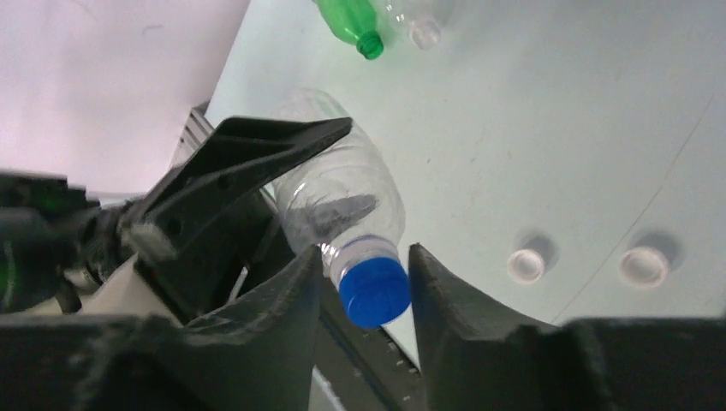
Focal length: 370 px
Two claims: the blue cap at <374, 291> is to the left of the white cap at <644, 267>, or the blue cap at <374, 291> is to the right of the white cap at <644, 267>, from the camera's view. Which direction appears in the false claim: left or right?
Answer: right
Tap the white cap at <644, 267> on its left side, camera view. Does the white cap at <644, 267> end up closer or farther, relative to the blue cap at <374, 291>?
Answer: farther
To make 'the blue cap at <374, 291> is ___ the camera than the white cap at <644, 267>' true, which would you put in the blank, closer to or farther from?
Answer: closer to
